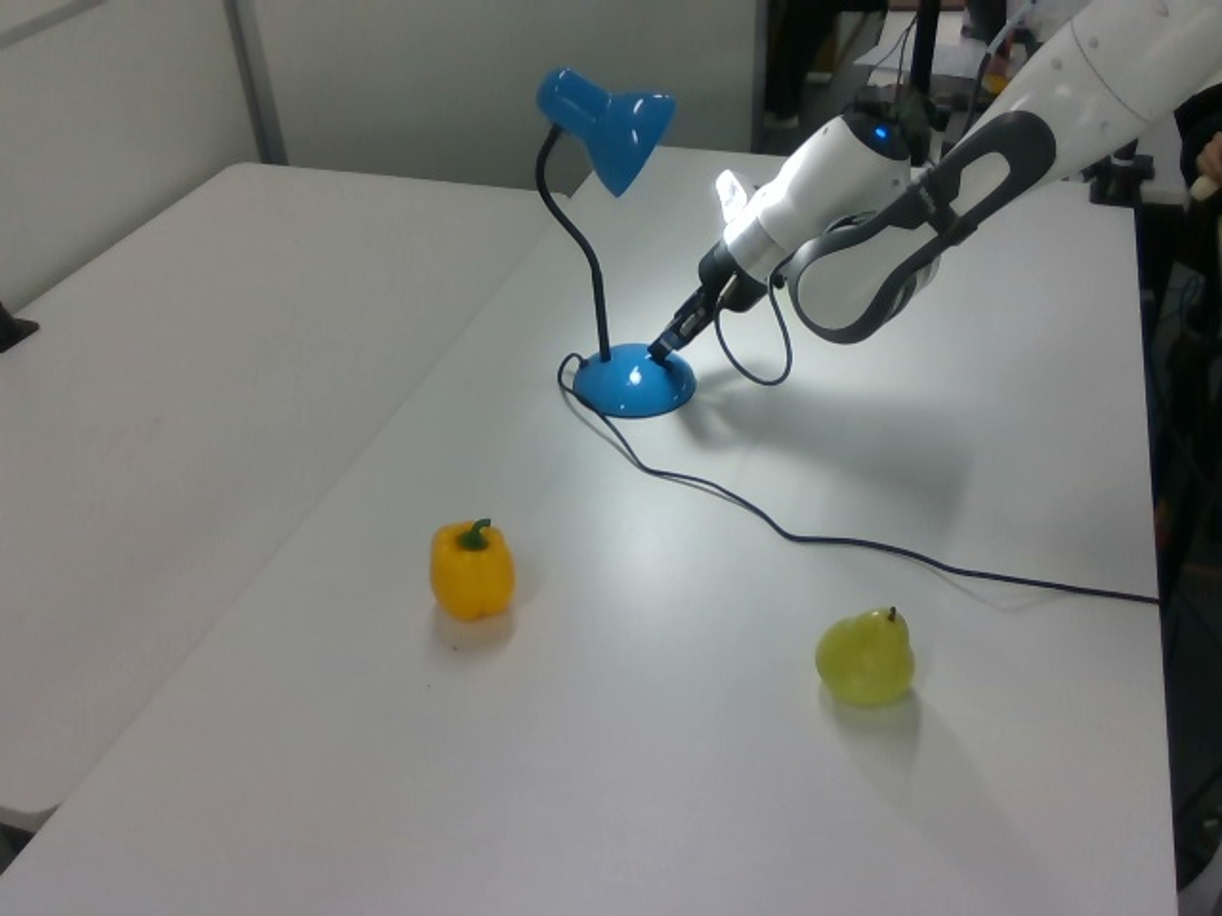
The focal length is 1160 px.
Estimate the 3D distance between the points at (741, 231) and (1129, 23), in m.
0.387
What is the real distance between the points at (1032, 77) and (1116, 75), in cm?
6.4
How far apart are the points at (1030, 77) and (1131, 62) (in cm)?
7.6
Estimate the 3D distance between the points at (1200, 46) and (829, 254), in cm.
31.5
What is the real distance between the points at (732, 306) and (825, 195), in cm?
16.6
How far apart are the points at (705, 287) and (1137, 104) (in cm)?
43.7
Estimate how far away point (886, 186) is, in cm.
106.1
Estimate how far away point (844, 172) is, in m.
1.055
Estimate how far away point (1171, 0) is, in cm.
85.7
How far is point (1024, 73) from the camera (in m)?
0.935
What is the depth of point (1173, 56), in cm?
87.0
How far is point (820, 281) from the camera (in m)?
1.016
